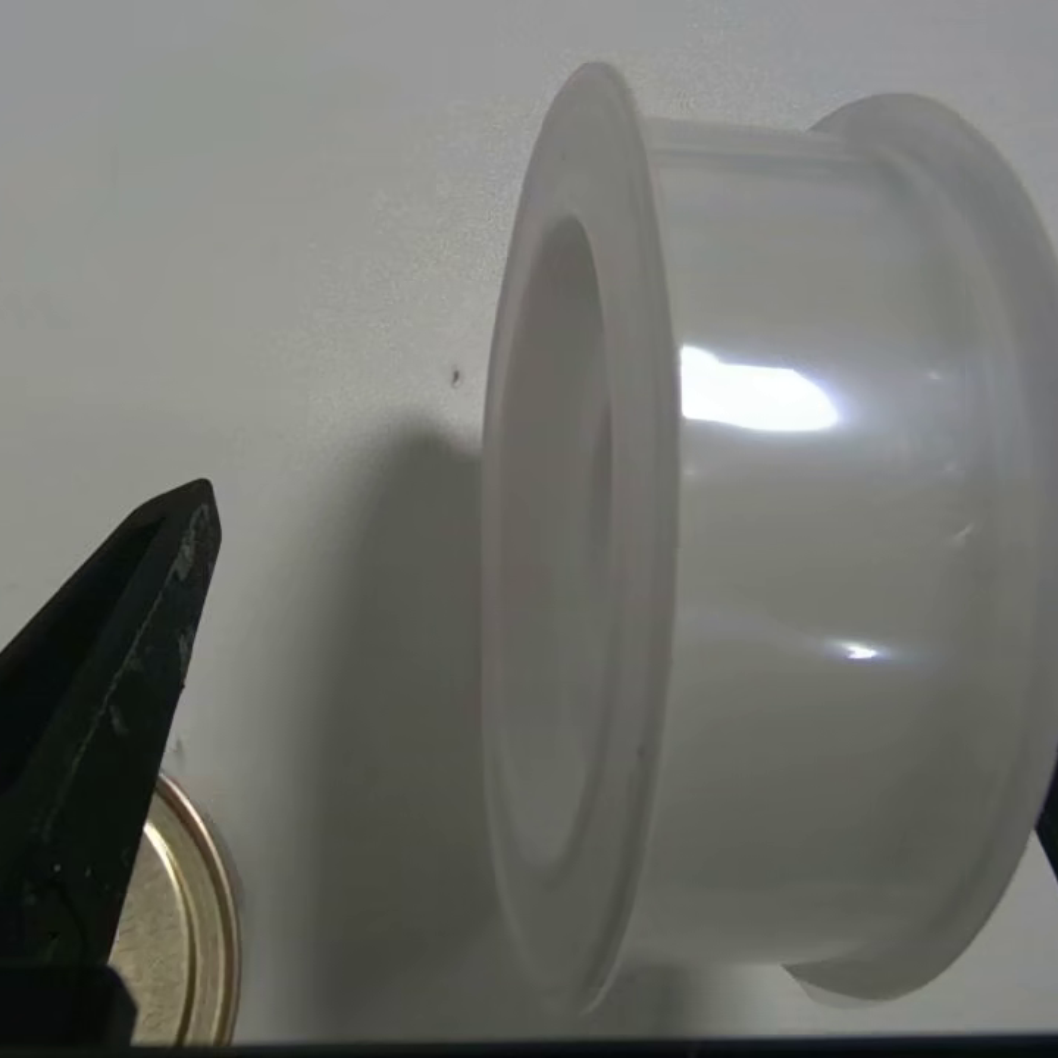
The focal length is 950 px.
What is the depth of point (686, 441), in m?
0.073
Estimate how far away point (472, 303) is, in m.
0.187
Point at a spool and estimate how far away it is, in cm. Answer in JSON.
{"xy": [783, 537], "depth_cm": 7.4}
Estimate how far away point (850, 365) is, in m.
0.077
